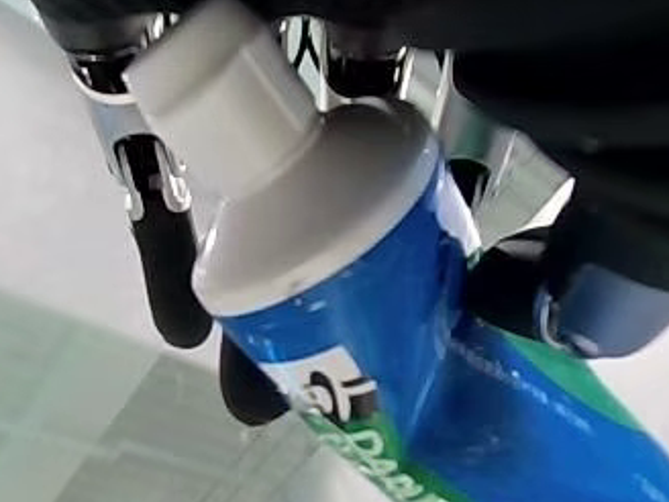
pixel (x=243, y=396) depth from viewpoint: 13.5 cm
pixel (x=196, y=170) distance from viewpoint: 9.7 cm
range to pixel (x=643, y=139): 6.8 cm
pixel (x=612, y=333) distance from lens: 10.4 cm
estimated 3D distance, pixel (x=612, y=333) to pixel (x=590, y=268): 1.5 cm
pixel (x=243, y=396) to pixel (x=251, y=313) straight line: 4.6 cm
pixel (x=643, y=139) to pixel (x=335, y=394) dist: 6.2 cm
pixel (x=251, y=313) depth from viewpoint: 9.6 cm
